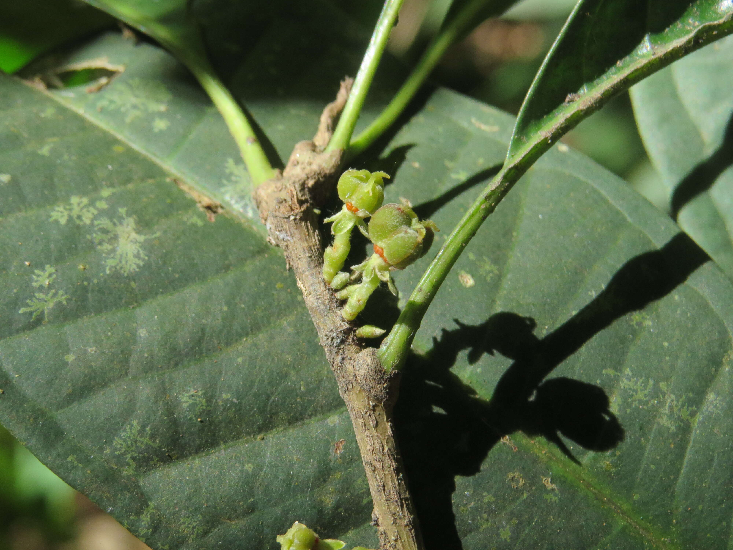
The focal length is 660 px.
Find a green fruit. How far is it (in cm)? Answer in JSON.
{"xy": [399, 235], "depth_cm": 8.4}
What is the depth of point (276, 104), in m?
0.128
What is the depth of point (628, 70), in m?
0.091
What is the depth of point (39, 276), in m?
0.101
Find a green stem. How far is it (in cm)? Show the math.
Position in the image: (445, 265)
Opposite edges: (382, 363), (527, 156)
Span in pixels = √((527 - 382)² + (363 - 156)²) = 253 px
Actual span ≈ 3.4 cm
Depth = focal length · actual span / span in pixels = 660 · 3.4 / 253 = 8.9 cm
